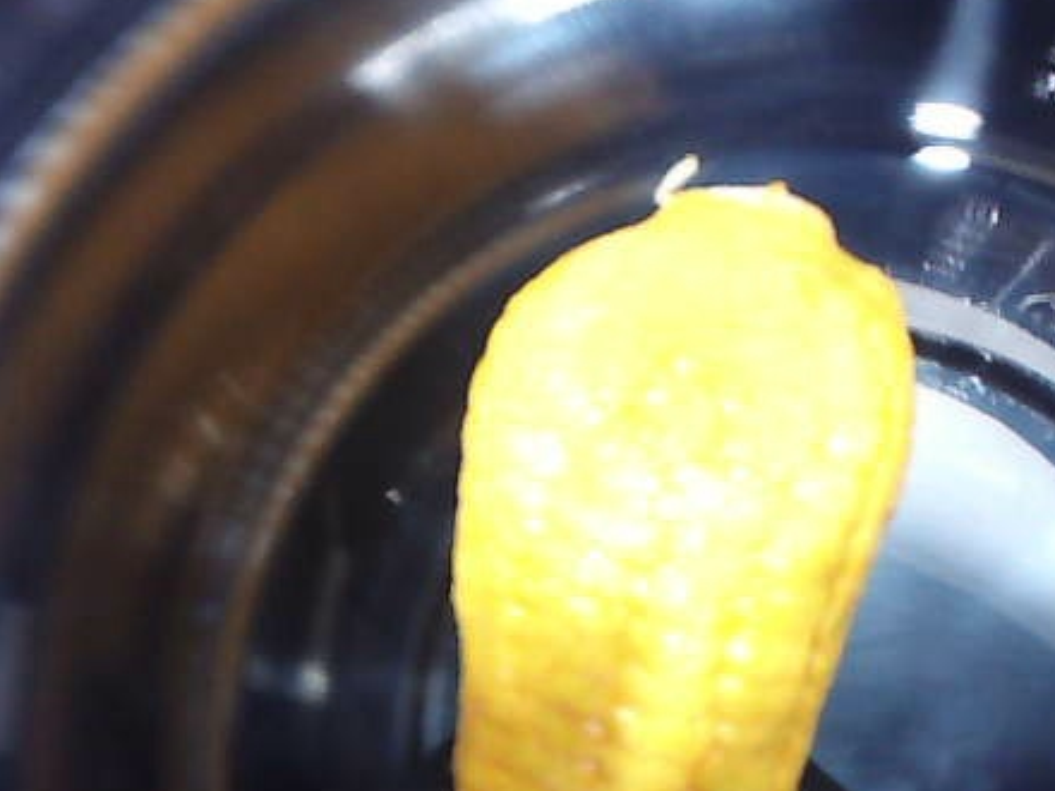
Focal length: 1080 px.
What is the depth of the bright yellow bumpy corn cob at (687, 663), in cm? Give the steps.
Actual span ≈ 3.3 cm
Edges: (459, 646), (832, 675)
Apparent span = sqrt((832 - 459)^2 + (675 - 646)^2) = 374 px
Distance from the camera = focal length * actual span / apparent span = 1080 * 3.3 / 374 = 9.5 cm
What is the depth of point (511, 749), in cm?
9.4
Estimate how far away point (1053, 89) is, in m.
0.131
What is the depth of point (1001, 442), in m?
0.190
